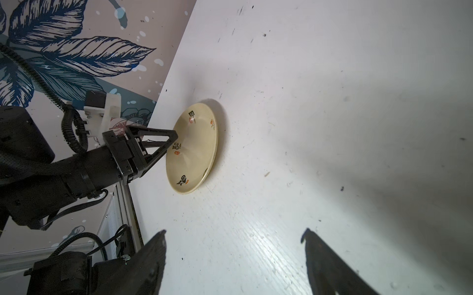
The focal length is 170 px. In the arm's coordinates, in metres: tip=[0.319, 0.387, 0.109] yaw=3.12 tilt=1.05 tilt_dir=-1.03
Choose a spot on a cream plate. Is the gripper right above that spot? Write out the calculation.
Cream plate: at (191, 154)
Going straight down, the gripper lands at: (300, 228)
Offset right in the picture ≈ -0.184 m
Offset up in the picture ≈ 0.107 m
Picture right, in the arm's axes = (cos(yaw), sin(yaw)) = (cos(3.12), sin(3.12)) = (-1.000, 0.022)
Picture up, in the arm's axes = (-sin(yaw), cos(yaw)) = (-0.022, -1.000)
Move = offset right · picture right + offset up · picture up = -0.184 · (-1.000, 0.022) + 0.107 · (-0.022, -1.000) = (0.182, -0.111) m
Target = tip + move = (0.319, 0.387) + (0.182, -0.111) = (0.501, 0.276) m
Length of the move = √(0.182² + (-0.111)²) = 0.213 m
Lined up (within 0.02 m)? 0.213 ≥ 0.02, so no
